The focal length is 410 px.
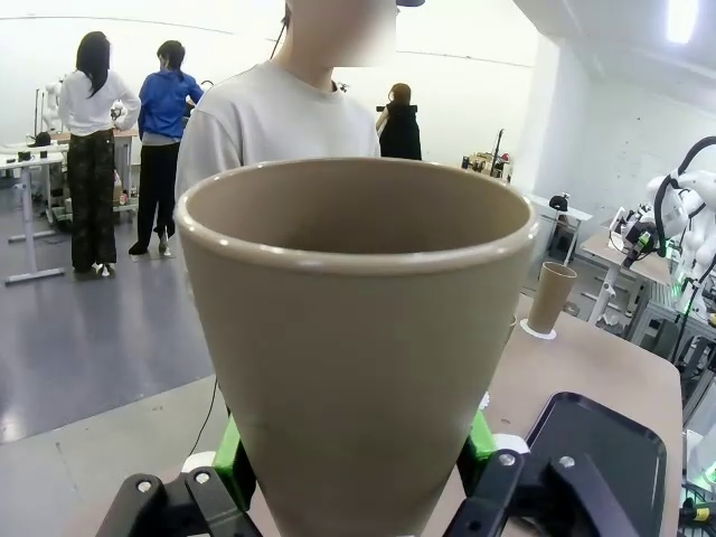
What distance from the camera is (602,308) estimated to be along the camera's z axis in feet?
6.453

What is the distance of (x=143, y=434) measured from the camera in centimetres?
142.5

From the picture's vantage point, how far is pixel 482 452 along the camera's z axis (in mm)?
99

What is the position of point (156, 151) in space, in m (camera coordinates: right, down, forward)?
(-1.381, -0.841, 2.484)

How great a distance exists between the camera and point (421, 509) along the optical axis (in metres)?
0.101

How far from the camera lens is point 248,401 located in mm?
75

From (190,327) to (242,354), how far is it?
7.597ft

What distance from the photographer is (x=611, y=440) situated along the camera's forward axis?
0.551 meters

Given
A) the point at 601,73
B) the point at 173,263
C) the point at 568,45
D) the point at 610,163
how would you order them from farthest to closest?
the point at 610,163, the point at 601,73, the point at 568,45, the point at 173,263

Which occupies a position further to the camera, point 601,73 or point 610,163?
point 610,163

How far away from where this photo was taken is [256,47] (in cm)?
496.9

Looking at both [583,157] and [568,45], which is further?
[583,157]

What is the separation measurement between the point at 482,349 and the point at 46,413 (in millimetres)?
1985

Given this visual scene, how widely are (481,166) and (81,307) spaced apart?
4.092m

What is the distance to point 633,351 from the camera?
0.870 m

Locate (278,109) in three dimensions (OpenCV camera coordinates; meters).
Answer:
(-0.125, -0.262, 0.605)

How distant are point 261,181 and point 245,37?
586.9 centimetres

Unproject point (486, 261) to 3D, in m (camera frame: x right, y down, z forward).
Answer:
(0.020, -0.002, 0.059)

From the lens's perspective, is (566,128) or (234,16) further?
(234,16)

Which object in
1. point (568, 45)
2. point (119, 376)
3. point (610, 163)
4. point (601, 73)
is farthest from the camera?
point (610, 163)

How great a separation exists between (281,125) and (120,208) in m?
3.166

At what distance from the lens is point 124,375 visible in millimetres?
1710

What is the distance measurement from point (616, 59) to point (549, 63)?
908 millimetres
